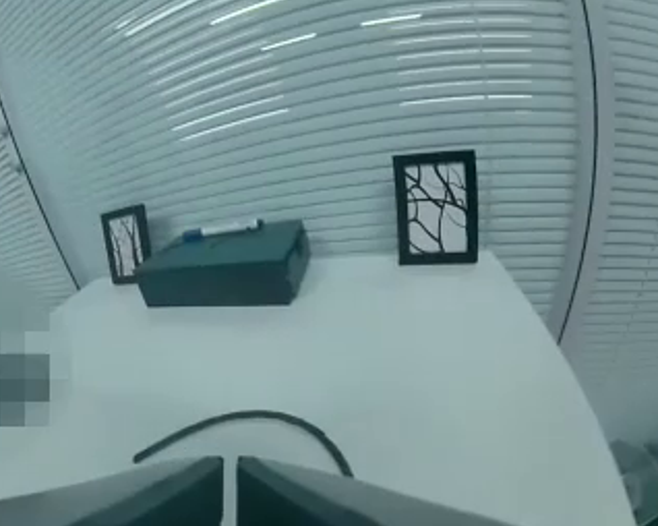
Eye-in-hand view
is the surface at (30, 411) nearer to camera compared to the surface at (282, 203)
yes

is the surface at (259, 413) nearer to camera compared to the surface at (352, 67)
yes

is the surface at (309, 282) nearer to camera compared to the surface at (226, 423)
no

